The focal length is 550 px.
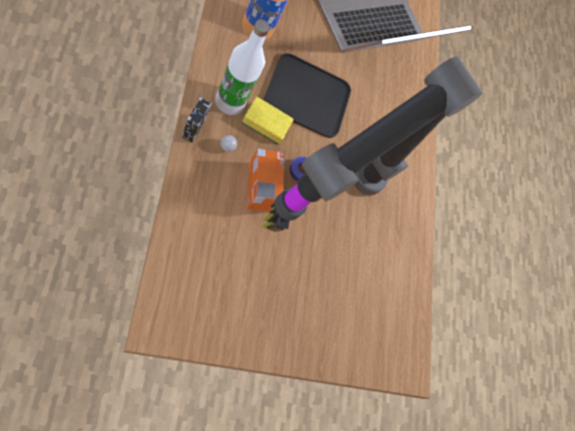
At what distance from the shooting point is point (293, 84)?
1509 millimetres

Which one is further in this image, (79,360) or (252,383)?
(252,383)

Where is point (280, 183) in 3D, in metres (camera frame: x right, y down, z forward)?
(-0.015, -0.074, 1.304)

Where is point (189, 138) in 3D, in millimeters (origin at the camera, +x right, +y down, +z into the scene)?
(-233, -183, 1343)

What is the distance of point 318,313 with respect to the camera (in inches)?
51.45

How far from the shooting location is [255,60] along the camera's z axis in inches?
48.55

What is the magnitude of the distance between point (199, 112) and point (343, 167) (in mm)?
469

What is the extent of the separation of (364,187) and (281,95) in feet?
1.085

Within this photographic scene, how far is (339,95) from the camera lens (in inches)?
60.88

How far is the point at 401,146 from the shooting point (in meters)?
1.215

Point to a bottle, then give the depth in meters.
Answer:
(242, 71), 1.252 meters

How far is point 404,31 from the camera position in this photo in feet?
5.574

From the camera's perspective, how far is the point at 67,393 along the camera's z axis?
192.0 centimetres

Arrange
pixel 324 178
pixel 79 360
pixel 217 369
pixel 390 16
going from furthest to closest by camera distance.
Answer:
1. pixel 217 369
2. pixel 79 360
3. pixel 390 16
4. pixel 324 178

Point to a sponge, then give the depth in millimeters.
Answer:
(267, 120), 1405 millimeters

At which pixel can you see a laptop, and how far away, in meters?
[371,16], 1.675 meters

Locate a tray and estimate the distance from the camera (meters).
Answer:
(309,95), 1.513 meters

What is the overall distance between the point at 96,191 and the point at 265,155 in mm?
1118

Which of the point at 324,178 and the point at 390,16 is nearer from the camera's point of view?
the point at 324,178

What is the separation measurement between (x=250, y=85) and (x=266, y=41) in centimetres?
28.7

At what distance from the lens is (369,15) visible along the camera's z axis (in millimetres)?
1674
